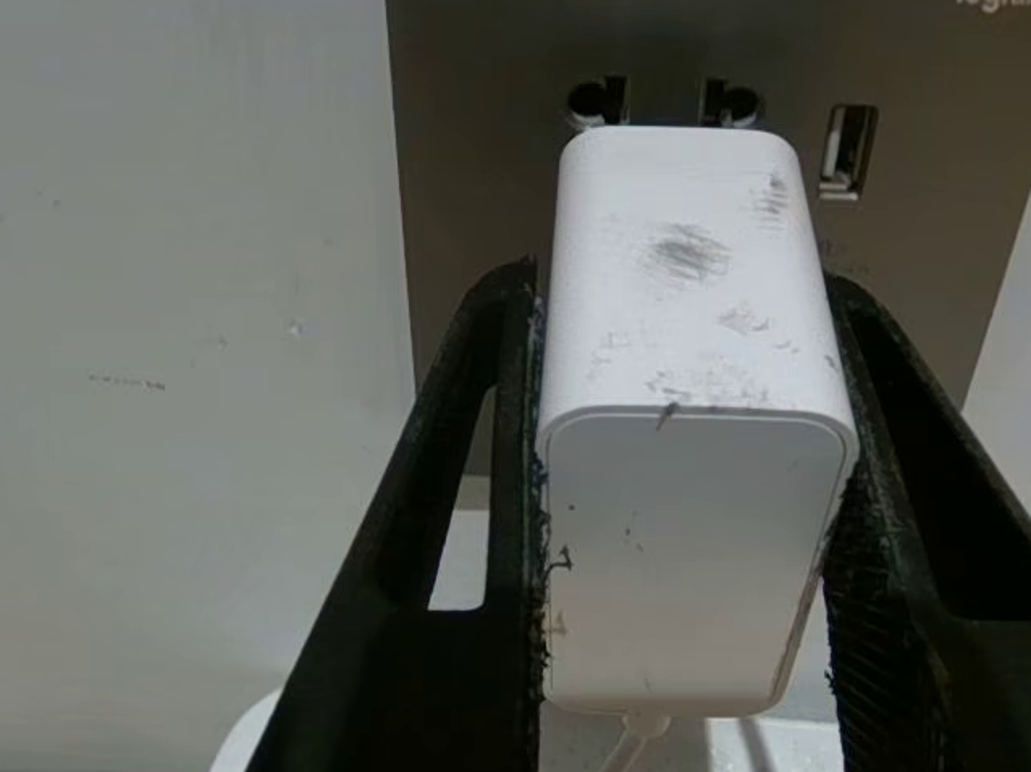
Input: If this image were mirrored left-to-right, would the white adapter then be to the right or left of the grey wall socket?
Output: right
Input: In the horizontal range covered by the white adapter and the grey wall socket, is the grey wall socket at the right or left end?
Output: right
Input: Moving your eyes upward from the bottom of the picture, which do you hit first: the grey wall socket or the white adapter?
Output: the white adapter
